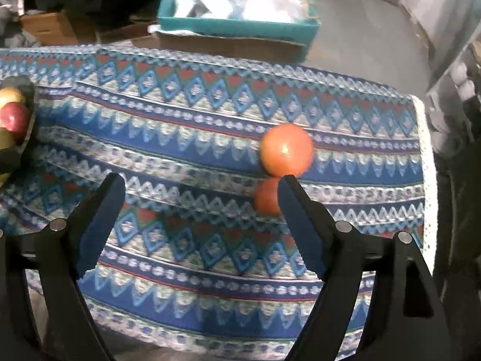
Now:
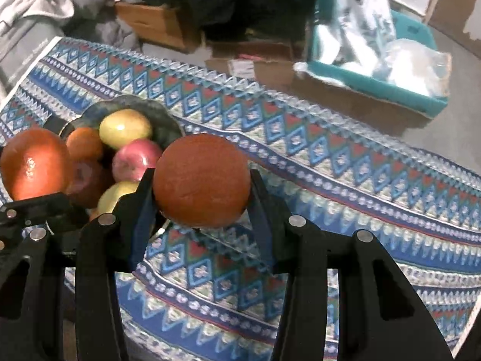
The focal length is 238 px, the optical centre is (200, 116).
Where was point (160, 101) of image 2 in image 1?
[33, 78]
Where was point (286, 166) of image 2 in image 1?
[117, 99]
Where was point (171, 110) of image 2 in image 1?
[39, 83]
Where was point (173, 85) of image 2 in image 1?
[42, 64]
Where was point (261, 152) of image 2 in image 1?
[94, 92]
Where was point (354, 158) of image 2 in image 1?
[184, 82]
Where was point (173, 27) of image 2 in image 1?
[67, 28]
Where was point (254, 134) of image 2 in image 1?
[89, 80]
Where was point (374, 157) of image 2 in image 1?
[206, 77]
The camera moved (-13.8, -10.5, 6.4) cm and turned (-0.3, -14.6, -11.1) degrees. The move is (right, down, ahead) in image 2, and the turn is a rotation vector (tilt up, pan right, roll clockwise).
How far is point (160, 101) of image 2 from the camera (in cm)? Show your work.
Match in image 1: (33, 78)
Lens distortion: too large to triangulate
Depth by eye ~ 38.7 cm
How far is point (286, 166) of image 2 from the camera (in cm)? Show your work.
Match in image 1: (117, 99)
Lens distortion: too large to triangulate
Depth by eye ~ 28.7 cm
